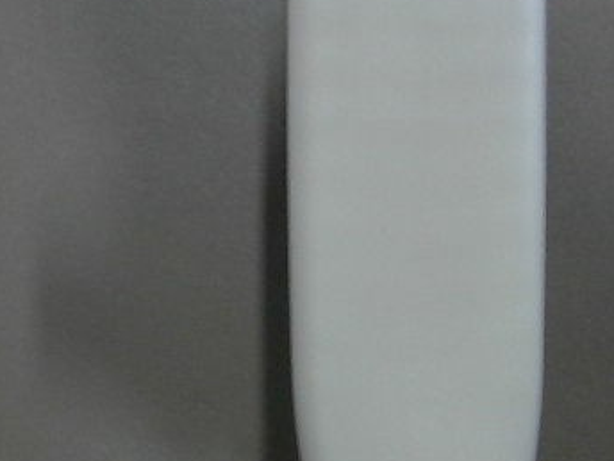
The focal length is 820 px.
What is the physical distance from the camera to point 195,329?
0.211 metres

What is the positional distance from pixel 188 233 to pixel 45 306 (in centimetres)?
4.0

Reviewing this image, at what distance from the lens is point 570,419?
213 mm

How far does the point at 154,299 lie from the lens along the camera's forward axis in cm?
21.1

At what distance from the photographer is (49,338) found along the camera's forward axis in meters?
0.211

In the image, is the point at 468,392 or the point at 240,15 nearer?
the point at 468,392

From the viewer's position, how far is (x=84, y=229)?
0.210 m

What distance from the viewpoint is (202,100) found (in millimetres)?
210

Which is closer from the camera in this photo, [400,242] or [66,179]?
[400,242]

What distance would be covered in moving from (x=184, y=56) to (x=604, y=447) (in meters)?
0.147

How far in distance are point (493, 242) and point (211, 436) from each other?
11.5cm

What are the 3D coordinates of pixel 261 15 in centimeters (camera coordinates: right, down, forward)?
(-1.2, -5.5, 20.9)

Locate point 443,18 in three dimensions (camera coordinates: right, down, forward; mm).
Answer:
(20, -31, 121)

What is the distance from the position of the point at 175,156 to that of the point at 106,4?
4.2 cm

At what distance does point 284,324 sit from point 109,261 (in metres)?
0.047

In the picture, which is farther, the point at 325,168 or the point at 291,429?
the point at 291,429

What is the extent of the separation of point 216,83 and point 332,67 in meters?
0.091

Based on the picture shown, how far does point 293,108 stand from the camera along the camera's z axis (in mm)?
127

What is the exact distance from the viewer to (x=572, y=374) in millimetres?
213

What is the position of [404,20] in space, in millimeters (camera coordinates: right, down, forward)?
(14, -31, 121)

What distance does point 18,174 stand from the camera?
20.9cm
